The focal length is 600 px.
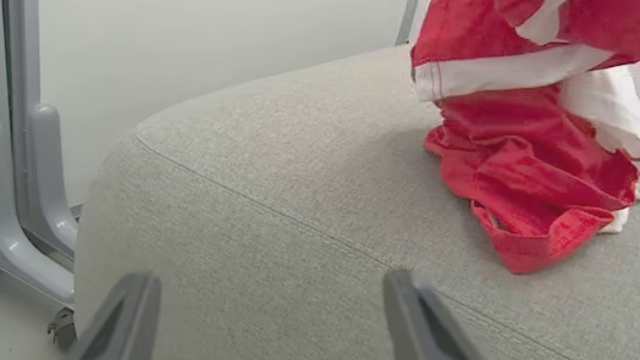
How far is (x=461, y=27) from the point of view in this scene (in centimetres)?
38.1

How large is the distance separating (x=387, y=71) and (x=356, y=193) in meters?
0.300

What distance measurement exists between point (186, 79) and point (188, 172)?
0.545 meters

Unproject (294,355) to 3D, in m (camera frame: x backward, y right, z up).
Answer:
(-0.389, -0.016, -0.118)

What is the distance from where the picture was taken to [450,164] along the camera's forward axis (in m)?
0.419

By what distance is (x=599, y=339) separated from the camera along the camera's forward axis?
0.327 m

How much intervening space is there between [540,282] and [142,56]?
2.209 ft

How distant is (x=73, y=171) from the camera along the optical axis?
2.708 ft

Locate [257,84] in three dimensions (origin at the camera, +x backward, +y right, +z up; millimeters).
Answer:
(-609, -63, 95)

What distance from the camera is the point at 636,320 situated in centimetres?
33.8

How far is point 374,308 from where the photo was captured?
0.362 meters

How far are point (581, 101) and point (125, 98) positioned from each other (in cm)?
65.6

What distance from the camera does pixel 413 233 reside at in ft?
1.263

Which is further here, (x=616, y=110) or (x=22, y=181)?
(x=22, y=181)

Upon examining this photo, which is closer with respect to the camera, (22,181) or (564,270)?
(564,270)

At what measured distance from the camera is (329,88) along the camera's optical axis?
588 mm

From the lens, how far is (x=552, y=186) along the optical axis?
1.219 ft

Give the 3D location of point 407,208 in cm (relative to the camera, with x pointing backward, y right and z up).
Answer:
(-40.3, 5.9, -1.9)

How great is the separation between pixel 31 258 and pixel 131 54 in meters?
0.311

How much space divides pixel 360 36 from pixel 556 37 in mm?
1102
